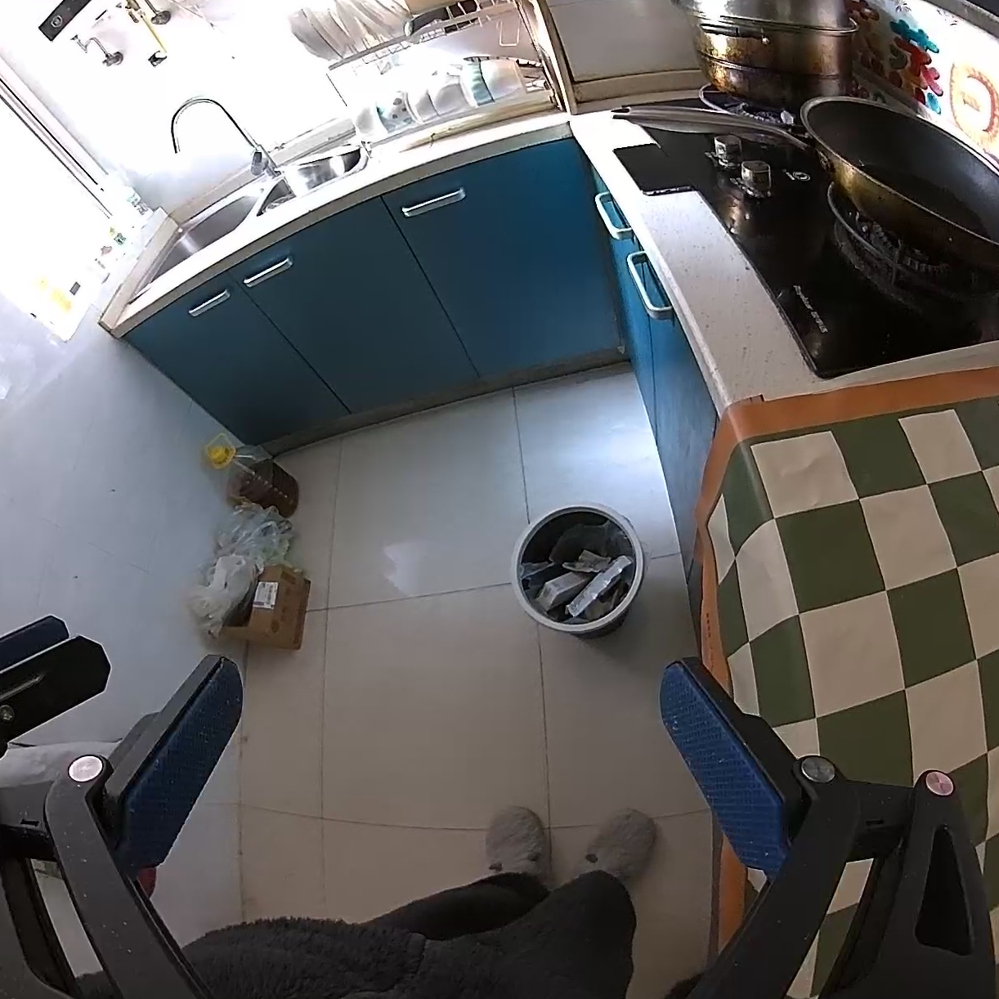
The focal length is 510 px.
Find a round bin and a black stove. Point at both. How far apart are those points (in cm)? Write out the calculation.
Round bin: pixel (542, 534), depth ~ 98.6 cm
Black stove: pixel (810, 257), depth ~ 40.1 cm
Gap in the image plane ~ 39.3 cm
Depth gap = 98.6 - 40.1 = 58.5 cm
Total distance = sqrt(gap in the image plane**2 + depth gap**2) = sqrt(39.3**2 + 58.5**2) = 70.5 cm
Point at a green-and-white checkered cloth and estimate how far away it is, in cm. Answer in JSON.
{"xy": [851, 519], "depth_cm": 29.8}
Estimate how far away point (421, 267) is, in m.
1.05
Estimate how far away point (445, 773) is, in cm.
107.1
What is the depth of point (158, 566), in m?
1.18
